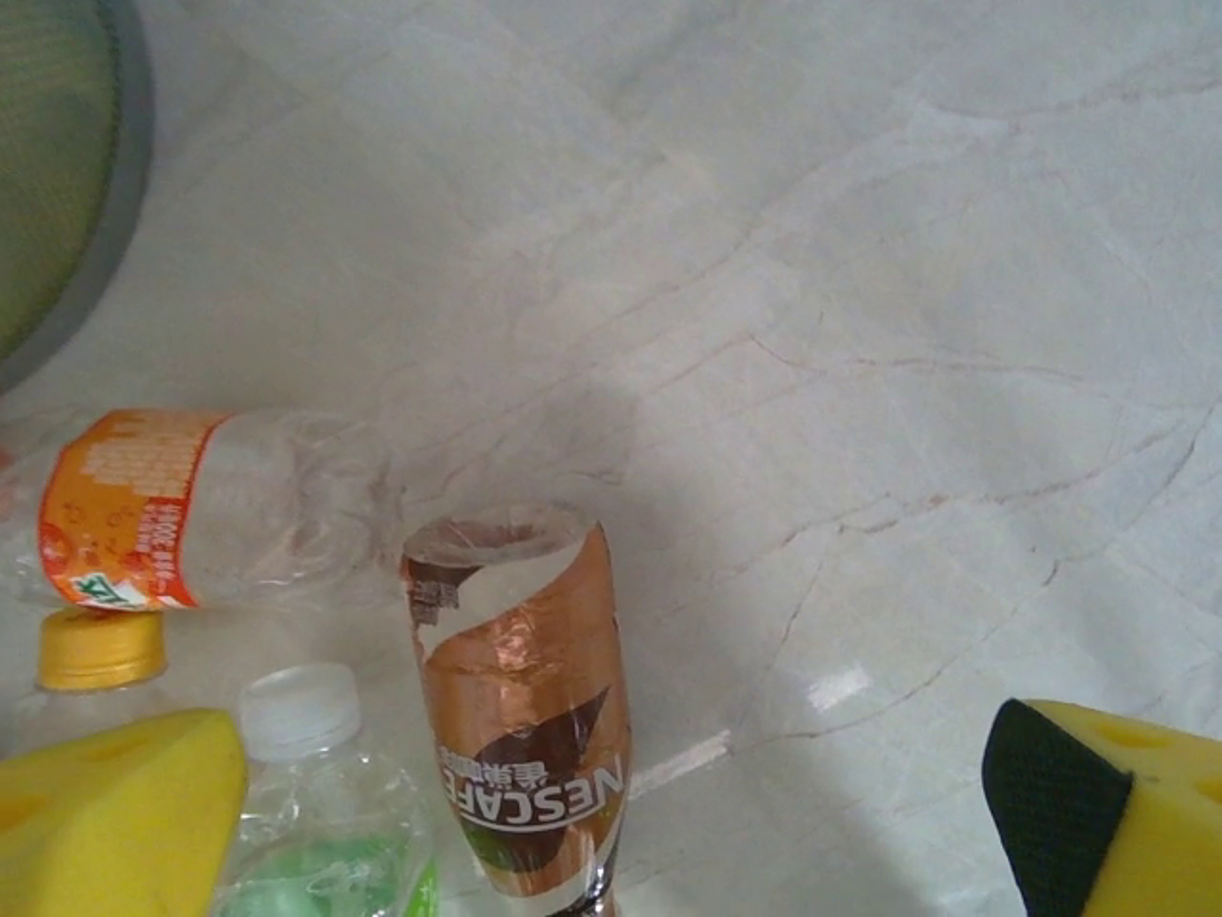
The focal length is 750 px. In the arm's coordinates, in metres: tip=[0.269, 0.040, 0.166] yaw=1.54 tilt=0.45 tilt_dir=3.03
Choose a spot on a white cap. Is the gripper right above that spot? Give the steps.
White cap: at (300, 711)
Spot straight below the gripper: (597, 592)
Offset right in the image ≈ -0.083 m
Offset up in the image ≈ -0.036 m
Image right, in the arm's axes = (cos(yaw), sin(yaw)) = (cos(1.54), sin(1.54)) = (0.031, 1.000)
Image up, in the arm's axes = (-sin(yaw), cos(yaw)) = (-1.000, 0.031)
Move = offset right × image right + offset up × image up = -0.083 × (0.031, 1.000) + (-0.036) × (-1.000, 0.031) = (0.033, -0.084) m
Goal = tip + move = (0.269, 0.040) + (0.033, -0.084) = (0.302, -0.044) m
Length of the move = √(0.033² + (-0.084)²) = 0.090 m
Lined up (within 0.02 m)? 0.090 ≥ 0.02, so no
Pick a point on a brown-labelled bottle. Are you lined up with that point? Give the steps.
Brown-labelled bottle: at (520, 707)
Spot straight below the gripper: (597, 592)
Offset right in the image ≈ -0.020 m
Offset up in the image ≈ -0.029 m
Image right, in the arm's axes = (cos(yaw), sin(yaw)) = (cos(1.54), sin(1.54)) = (0.031, 1.000)
Image up, in the arm's axes = (-sin(yaw), cos(yaw)) = (-1.000, 0.031)
Move = offset right × image right + offset up × image up = -0.020 × (0.031, 1.000) + (-0.029) × (-1.000, 0.031) = (0.028, -0.021) m
Goal = tip + move = (0.269, 0.040) + (0.028, -0.021) = (0.297, 0.019) m
Length of the move = √(0.028² + (-0.021)²) = 0.035 m
Lined up (within 0.02 m)? 0.035 ≥ 0.02, so no
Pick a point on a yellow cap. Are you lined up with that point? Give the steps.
Yellow cap: at (100, 650)
Spot straight below the gripper: (597, 592)
Offset right in the image ≈ -0.137 m
Offset up in the image ≈ -0.016 m
Image right, in the arm's axes = (cos(yaw), sin(yaw)) = (cos(1.54), sin(1.54)) = (0.031, 1.000)
Image up, in the arm's axes = (-sin(yaw), cos(yaw)) = (-1.000, 0.031)
Move = offset right × image right + offset up × image up = -0.137 × (0.031, 1.000) + (-0.016) × (-1.000, 0.031) = (0.012, -0.137) m
Goal = tip + move = (0.269, 0.040) + (0.012, -0.137) = (0.281, -0.097) m
Length of the move = √(0.012² + (-0.137)²) = 0.138 m
Lined up (within 0.02 m)? 0.138 ≥ 0.02, so no
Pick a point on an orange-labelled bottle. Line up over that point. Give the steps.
Orange-labelled bottle: at (125, 505)
Spot straight below the gripper: (597, 592)
Offset right in the image ≈ -0.120 m
Offset up in the image ≈ 0.024 m
Image right, in the arm's axes = (cos(yaw), sin(yaw)) = (cos(1.54), sin(1.54)) = (0.031, 1.000)
Image up, in the arm's axes = (-sin(yaw), cos(yaw)) = (-1.000, 0.031)
Move = offset right × image right + offset up × image up = -0.120 × (0.031, 1.000) + 0.024 × (-1.000, 0.031) = (-0.028, -0.119) m
Goal = tip + move = (0.269, 0.040) + (-0.028, -0.119) = (0.241, -0.079) m
Length of the move = √((-0.028)² + (-0.119)²) = 0.122 m
Lined up before the move (within 0.02 m)? 0.122 ≥ 0.02, so no
